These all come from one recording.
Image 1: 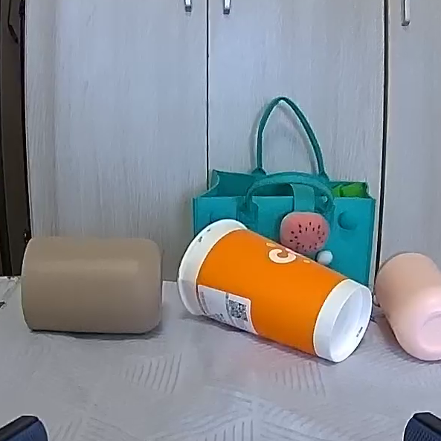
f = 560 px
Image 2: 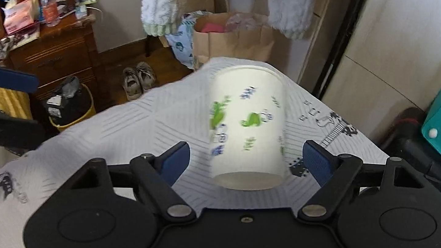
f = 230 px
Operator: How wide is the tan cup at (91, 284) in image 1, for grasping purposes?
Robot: roughly 0.075 meters
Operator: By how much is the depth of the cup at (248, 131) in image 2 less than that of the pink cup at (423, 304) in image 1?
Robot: 0.238 meters
